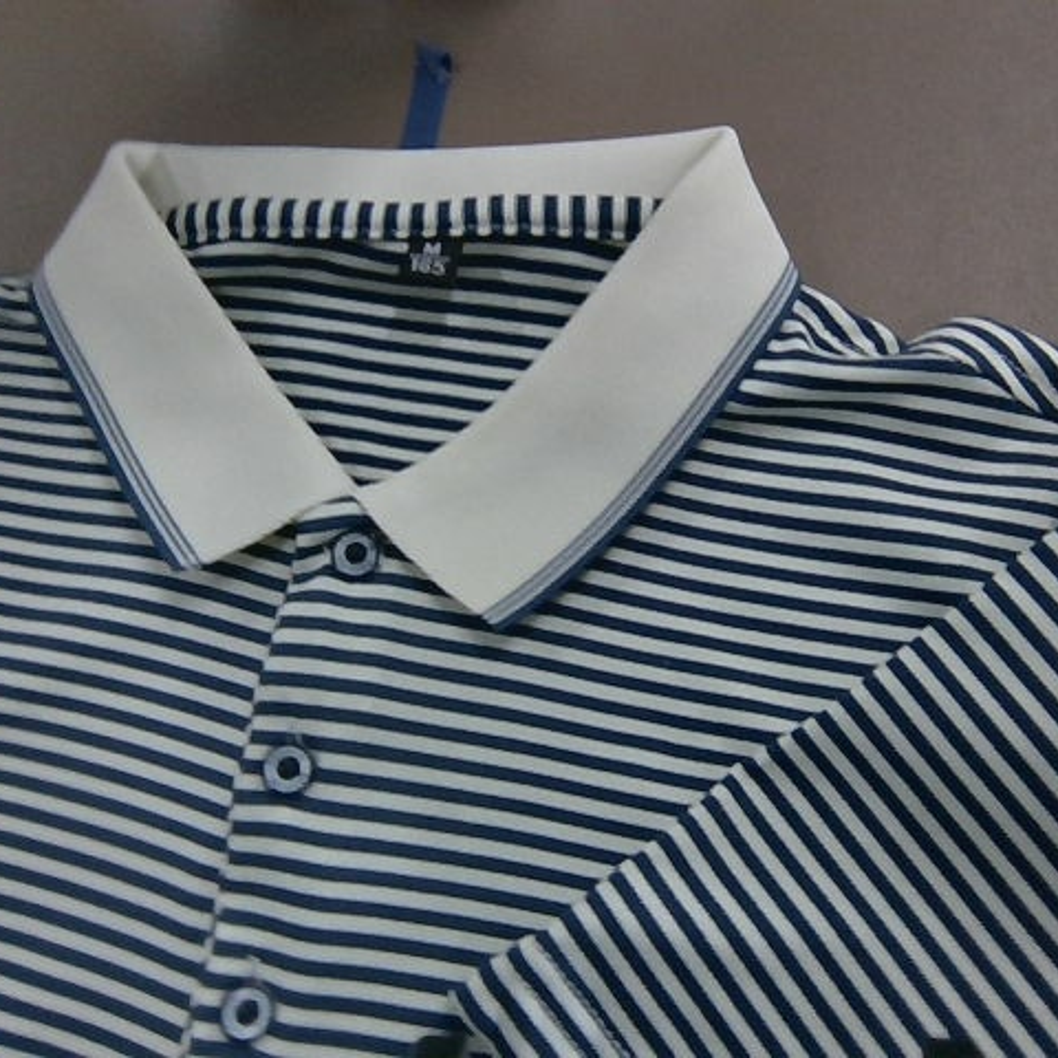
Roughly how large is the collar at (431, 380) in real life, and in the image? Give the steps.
Actual size ≈ 16.1 cm
Edges: (78, 390), (741, 373)
Apparent size = √((741 - 78)² + (390 - 373)²) = 663 px
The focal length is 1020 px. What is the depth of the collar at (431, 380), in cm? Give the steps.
Distance = focal length × actual size / apparent size = 1020 × 16.1 / 663 = 24.8 cm
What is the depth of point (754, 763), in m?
0.22
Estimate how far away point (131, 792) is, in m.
0.23
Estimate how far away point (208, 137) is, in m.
0.28
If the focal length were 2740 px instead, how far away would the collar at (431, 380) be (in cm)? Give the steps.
Distance = focal length × actual size / apparent size = 2740 × 16.1 / 663 = 66.5 cm
